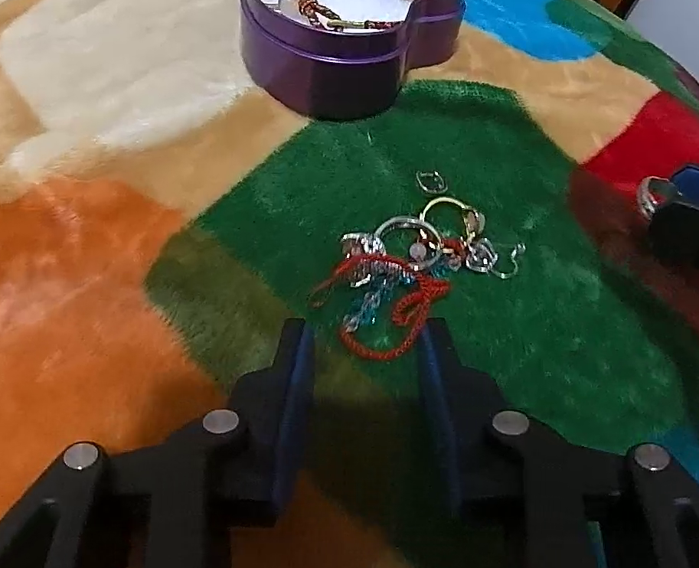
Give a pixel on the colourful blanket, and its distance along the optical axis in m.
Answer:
[21, 258], 0.116 m

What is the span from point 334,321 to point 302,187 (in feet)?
0.153

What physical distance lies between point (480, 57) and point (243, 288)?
0.509ft

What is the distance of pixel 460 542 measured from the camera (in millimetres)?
98

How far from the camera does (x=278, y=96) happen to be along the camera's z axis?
162 mm

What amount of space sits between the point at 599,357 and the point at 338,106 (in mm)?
122

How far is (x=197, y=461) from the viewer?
0.239 ft

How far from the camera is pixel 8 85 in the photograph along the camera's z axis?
15.0 cm

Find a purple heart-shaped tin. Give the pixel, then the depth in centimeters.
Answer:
(352, 44), 13.9 centimeters

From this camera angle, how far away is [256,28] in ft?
0.489

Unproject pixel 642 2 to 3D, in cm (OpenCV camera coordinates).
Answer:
(75.1, -68.7, 86.5)

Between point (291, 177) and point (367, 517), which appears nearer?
point (367, 517)

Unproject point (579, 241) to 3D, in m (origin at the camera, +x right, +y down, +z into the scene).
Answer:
(0.081, -0.013, 0.152)

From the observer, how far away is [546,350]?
0.130 m

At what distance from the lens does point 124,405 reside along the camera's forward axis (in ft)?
0.300

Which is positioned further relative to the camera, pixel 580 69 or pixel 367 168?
pixel 580 69

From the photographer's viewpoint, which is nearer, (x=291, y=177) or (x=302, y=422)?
(x=302, y=422)

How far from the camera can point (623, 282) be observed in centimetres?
14.5
